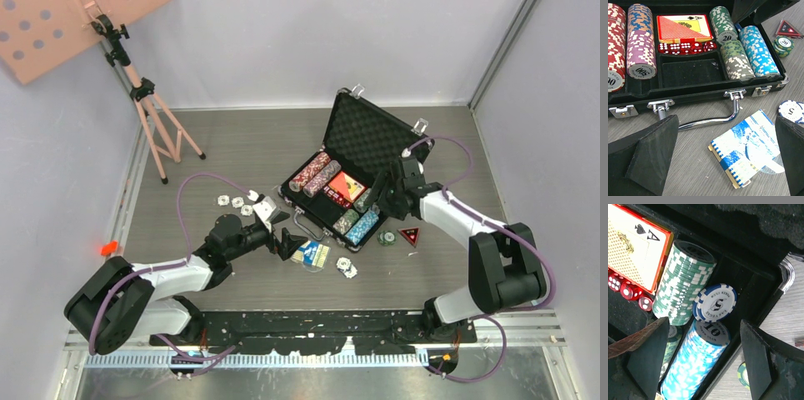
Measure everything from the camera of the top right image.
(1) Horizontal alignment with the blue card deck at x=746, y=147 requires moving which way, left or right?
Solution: right
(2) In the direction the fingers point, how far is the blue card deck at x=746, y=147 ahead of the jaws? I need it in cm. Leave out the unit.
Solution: 1.6
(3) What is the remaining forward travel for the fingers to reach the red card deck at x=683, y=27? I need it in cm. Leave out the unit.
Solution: 21.7
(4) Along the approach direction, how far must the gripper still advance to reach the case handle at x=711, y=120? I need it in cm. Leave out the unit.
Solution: 5.7
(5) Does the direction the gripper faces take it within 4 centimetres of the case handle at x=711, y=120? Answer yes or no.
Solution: No.
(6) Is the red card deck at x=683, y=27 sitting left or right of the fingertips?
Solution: left
